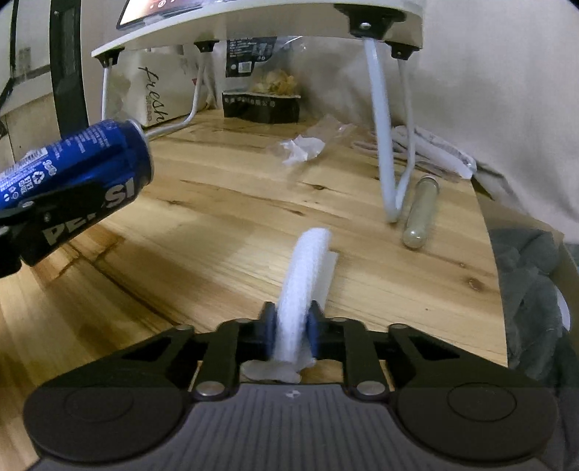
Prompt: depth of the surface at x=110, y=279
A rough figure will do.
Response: 7 inches

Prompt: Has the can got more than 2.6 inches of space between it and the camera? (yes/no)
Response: yes

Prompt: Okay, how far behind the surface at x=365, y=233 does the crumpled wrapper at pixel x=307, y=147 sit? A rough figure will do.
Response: 5 inches

